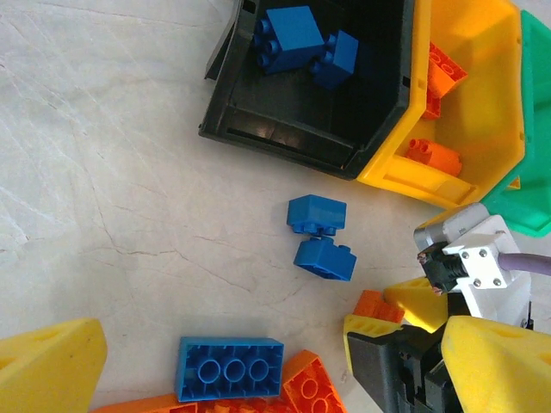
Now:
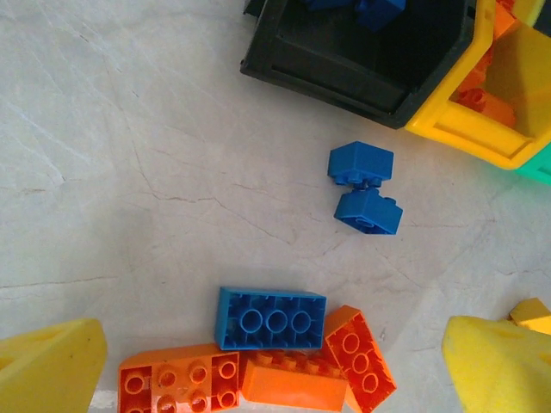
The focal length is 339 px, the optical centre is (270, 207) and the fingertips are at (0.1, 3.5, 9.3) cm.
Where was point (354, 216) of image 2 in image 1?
[310, 264]
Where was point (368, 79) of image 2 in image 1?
[319, 138]
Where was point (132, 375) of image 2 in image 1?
out of view
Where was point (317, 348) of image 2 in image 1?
[275, 395]
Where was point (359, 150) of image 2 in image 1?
[313, 202]
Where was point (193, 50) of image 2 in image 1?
[157, 113]
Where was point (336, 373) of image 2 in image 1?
out of view
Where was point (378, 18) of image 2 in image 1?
[331, 79]
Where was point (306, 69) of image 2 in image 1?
[260, 131]
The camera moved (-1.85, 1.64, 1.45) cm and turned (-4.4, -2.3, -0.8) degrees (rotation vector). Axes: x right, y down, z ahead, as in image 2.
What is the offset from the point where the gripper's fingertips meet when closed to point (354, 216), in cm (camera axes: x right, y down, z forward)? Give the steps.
Match in image 1: (310, 264)
Lens distortion: small
Without the rotation = (310, 264) rotated by (4.4, 2.3, 0.8) degrees = (323, 238)
Disparity in x = 323 - 354 = -31 px
Pixels from centre = 323 - 270 = 53 px
Depth = (focal length · move right - pixels from centre · move ahead) / disparity = (339 · (-1.85) - 53 · 1.45) / (-31) = (-627.15 - 76.85) / (-31) = -704 / (-31) = 22.7 cm
Right of the camera = (x - centre x) · depth / focal length = (354 - 270) · 22.7 / 339 = 5.6 cm
Down from the camera = (y - centre y) · depth / focal length = (216 - 207) · 22.7 / 339 = 0.6 cm
Offset = (right, down, depth) - fingertips = (5.6, 0.6, 22.7) - (0.1, 3.5, 9.3) = (5.5, -2.9, 13.4) cm
Between the fingers? no
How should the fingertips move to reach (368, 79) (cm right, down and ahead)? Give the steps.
Match in image 1: (319, 138)
Lens distortion: small
Without the rotation = (319, 138) rotated by (4.4, 2.3, 0.8) degrees = (335, 111)
Disparity in x = 335 - 368 = -33 px
Pixels from centre = 335 - 270 = 65 px
Depth = (focal length · move right - pixels from centre · move ahead) / disparity = (339 · (-1.85) - 65 · 1.45) / (-33) = (-627.15 - 94.25) / (-33) = -721.4 / (-33) = 21.9 cm
Right of the camera = (x - centre x) · depth / focal length = (368 - 270) · 21.9 / 339 = 6.3 cm
Down from the camera = (y - centre y) · depth / focal length = (79 - 207) · 21.9 / 339 = -8.3 cm
Offset = (right, down, depth) - fingertips = (6.3, -8.3, 21.9) - (0.1, 3.5, 9.3) = (6.2, -11.8, 12.6) cm
Between the fingers? no
